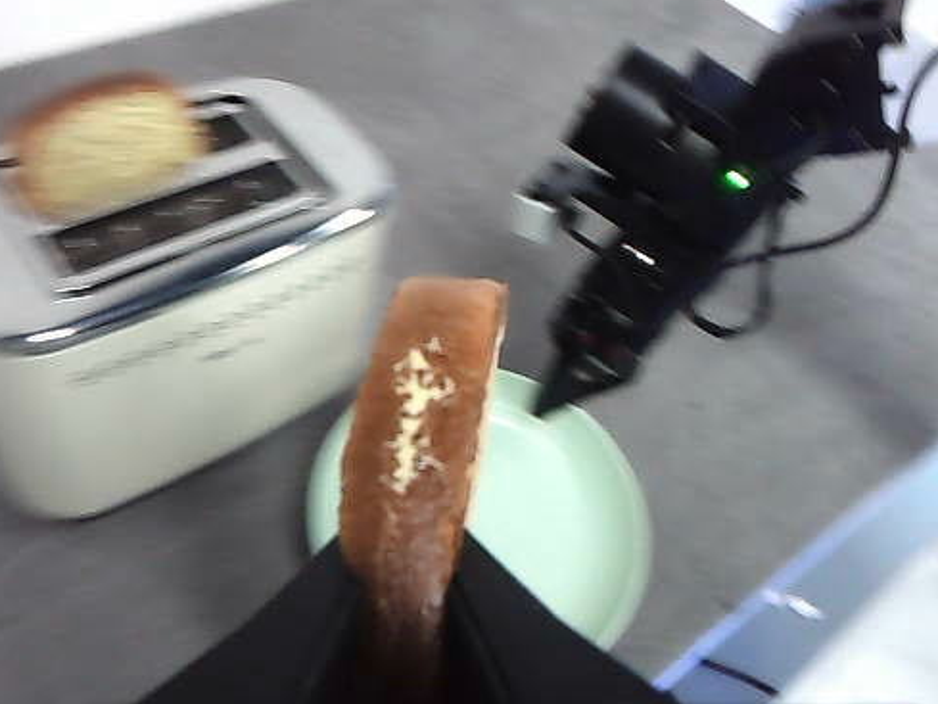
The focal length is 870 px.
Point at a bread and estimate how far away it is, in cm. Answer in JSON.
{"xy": [104, 142], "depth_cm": 46.3}
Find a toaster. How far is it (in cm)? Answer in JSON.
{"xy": [133, 340], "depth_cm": 42.6}
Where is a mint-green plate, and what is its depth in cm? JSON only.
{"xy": [561, 513], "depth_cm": 55.7}
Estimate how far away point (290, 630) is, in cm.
9.4
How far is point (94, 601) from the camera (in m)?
0.51
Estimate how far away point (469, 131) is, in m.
0.84
